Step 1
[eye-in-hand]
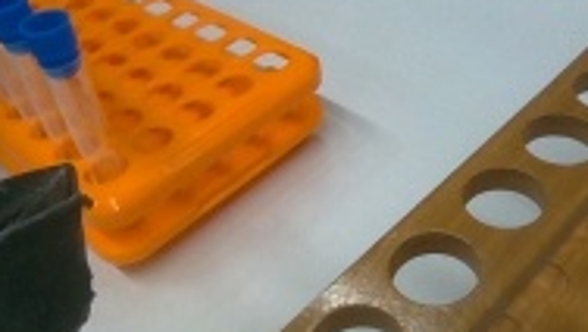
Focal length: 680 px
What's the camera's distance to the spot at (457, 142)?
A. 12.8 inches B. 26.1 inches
A
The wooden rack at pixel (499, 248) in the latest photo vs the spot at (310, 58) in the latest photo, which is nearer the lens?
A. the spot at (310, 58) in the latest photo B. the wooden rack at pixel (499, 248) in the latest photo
B
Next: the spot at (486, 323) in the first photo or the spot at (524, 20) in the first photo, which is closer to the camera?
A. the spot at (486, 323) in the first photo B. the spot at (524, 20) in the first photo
A
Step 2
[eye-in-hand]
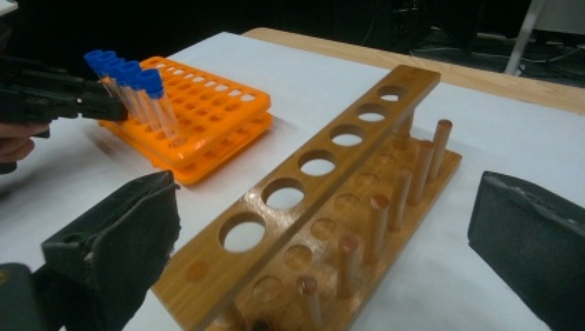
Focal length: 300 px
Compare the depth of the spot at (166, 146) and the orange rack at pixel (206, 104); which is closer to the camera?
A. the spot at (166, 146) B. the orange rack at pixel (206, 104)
A
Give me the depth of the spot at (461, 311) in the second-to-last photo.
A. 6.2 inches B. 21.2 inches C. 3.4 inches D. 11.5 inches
A
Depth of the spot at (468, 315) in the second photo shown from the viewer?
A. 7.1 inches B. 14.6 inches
A
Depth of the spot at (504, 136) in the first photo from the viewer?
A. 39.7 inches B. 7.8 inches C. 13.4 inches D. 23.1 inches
B
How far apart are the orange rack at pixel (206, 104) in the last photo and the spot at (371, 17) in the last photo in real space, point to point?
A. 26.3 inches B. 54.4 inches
B
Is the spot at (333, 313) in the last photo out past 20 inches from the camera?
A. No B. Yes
A
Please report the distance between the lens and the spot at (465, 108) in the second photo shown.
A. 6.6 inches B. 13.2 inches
B
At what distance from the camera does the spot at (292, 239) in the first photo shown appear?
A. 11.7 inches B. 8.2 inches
A
